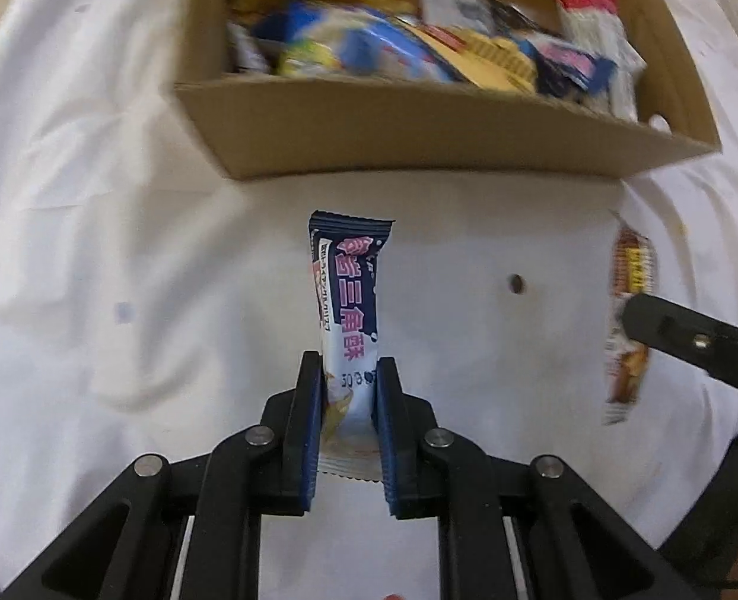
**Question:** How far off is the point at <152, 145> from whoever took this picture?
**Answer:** 16 cm

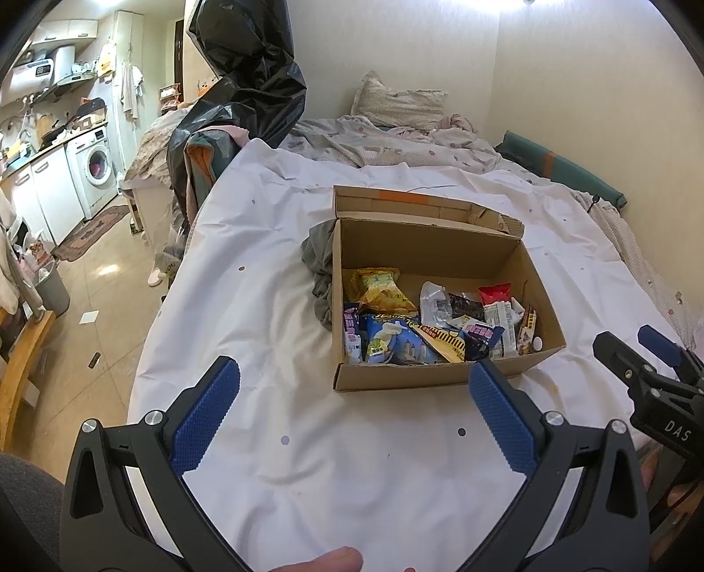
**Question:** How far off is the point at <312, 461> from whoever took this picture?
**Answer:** 23 cm

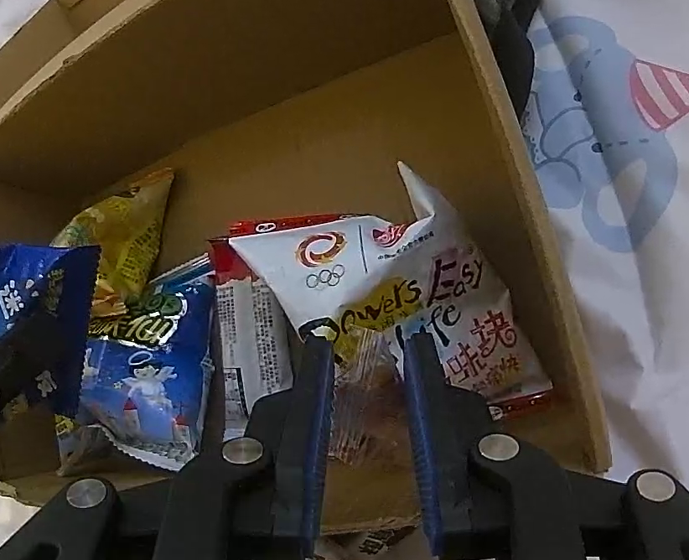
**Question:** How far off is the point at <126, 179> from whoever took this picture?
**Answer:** 30 cm

